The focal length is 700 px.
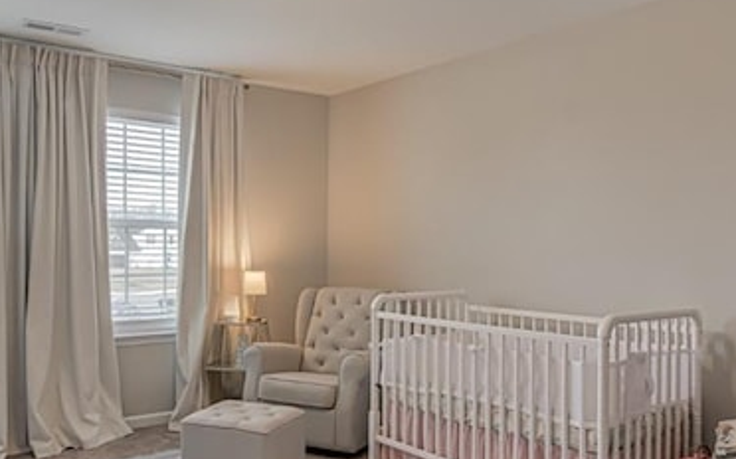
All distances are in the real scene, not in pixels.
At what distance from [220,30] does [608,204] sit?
2.36 meters

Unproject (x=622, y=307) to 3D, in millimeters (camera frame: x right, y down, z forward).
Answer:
(1310, 405, 3709)

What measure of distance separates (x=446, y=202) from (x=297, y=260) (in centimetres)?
143

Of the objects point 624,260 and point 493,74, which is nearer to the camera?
point 624,260

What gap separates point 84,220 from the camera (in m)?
4.39

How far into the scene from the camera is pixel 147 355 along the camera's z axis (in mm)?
4830

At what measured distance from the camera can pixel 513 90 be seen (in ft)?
14.1

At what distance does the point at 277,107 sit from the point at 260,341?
181 centimetres

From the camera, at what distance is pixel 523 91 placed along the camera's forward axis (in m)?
4.24

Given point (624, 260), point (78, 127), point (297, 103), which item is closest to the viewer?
point (624, 260)

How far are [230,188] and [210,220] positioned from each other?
0.28 meters

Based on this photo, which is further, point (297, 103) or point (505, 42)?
point (297, 103)

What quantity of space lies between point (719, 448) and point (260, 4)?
293 centimetres

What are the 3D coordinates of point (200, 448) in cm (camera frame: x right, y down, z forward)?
(-85, 111, 351)

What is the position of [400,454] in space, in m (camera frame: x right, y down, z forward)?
(0.17, 1.22, 3.81)

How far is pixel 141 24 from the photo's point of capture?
12.8 ft

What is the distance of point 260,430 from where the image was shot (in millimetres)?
3423

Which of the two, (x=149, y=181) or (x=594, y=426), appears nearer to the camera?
(x=594, y=426)

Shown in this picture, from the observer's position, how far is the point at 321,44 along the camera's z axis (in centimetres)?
430

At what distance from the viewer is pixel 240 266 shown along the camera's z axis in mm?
5125

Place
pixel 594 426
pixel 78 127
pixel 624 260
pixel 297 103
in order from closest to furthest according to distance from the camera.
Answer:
1. pixel 594 426
2. pixel 624 260
3. pixel 78 127
4. pixel 297 103

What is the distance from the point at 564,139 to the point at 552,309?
3.16ft

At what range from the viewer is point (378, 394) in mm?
3964
